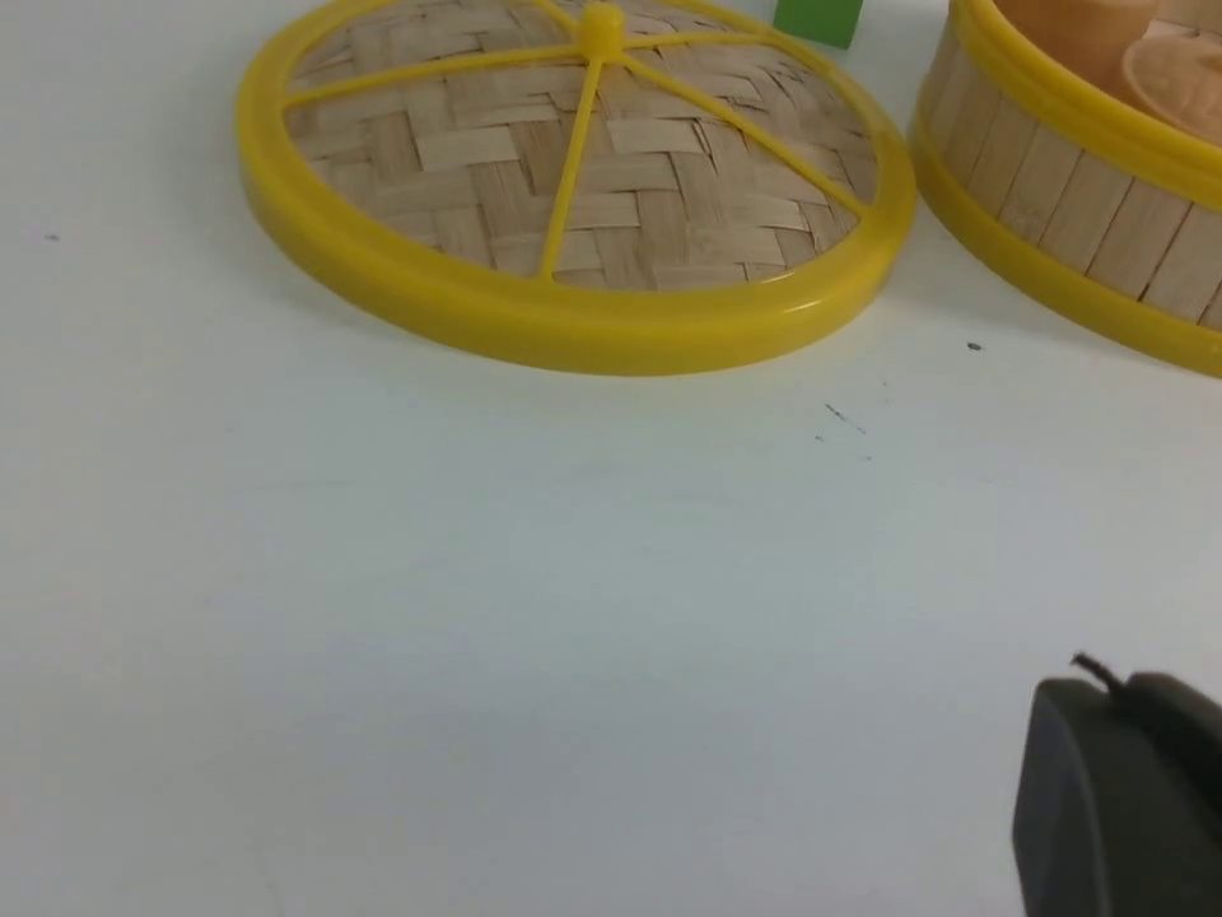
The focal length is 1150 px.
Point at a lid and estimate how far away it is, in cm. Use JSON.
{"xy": [577, 191], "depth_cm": 32.7}
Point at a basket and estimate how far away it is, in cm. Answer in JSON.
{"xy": [1174, 254], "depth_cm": 34.7}
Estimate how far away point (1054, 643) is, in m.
0.272
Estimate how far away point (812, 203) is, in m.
0.355
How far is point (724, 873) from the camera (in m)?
0.218
